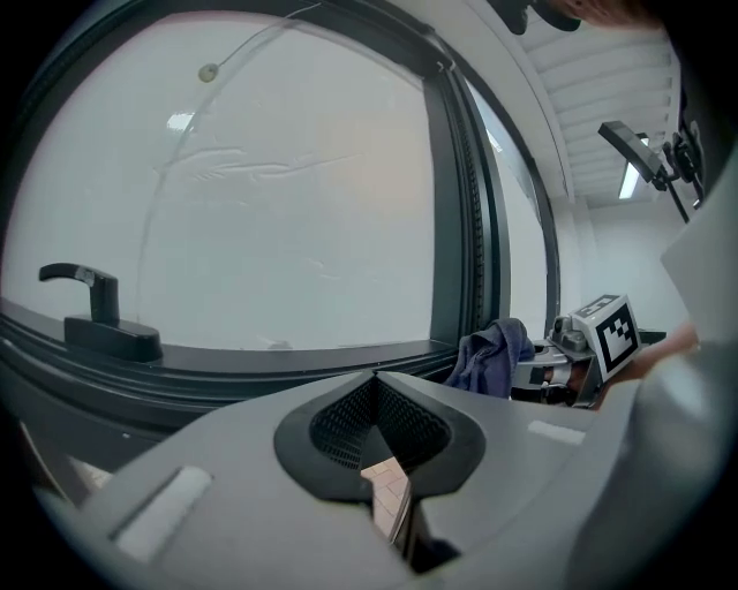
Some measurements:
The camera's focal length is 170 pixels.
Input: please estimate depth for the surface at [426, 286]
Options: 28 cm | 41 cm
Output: 28 cm
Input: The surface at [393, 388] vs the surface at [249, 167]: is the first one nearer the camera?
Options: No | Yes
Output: Yes
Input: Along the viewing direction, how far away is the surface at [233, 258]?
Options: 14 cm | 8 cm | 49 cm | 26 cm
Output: 14 cm
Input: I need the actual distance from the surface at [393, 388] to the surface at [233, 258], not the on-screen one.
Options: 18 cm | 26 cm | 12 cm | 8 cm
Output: 18 cm
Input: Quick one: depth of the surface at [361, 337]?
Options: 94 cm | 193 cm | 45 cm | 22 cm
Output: 22 cm
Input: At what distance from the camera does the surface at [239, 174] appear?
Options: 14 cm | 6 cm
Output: 14 cm
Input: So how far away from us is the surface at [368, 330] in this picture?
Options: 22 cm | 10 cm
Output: 22 cm
